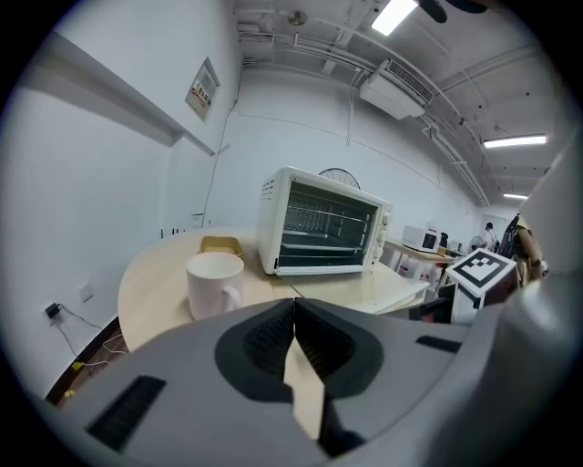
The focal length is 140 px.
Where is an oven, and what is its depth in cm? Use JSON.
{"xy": [323, 232], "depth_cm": 62.8}
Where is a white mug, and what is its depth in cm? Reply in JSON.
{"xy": [212, 283], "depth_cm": 14.4}
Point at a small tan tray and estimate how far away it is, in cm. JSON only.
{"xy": [222, 243], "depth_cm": 43.2}
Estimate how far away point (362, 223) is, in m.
0.466
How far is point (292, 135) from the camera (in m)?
1.629
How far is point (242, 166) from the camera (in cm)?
162.3
